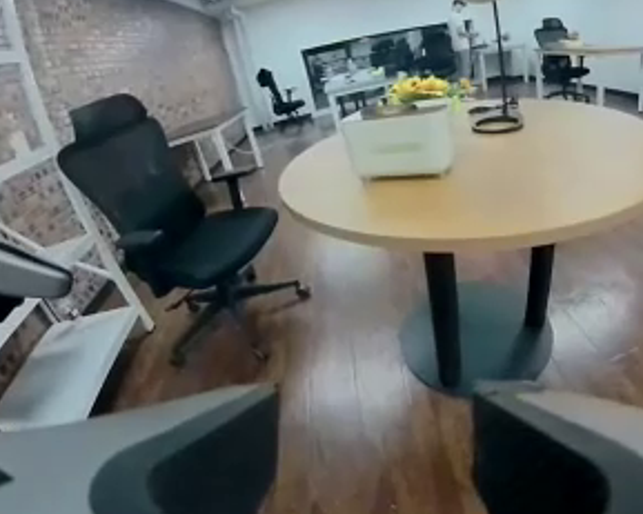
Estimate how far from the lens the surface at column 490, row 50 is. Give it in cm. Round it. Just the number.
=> 454
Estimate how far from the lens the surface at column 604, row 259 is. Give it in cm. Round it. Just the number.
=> 119
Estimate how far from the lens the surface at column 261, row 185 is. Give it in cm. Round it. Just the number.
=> 334
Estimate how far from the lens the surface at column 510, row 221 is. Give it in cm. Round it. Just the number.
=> 40
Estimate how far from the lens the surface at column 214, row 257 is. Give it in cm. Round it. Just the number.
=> 122
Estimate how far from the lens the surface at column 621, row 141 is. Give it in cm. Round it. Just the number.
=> 51
